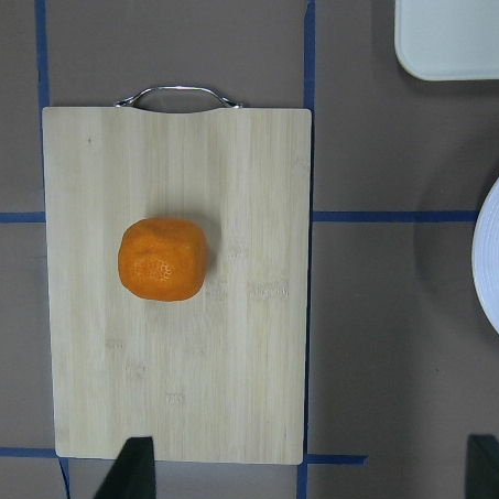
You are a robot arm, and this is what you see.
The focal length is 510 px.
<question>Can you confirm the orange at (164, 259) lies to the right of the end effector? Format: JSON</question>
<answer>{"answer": false}</answer>
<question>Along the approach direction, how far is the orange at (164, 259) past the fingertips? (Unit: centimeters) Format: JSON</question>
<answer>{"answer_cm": 25.4}</answer>
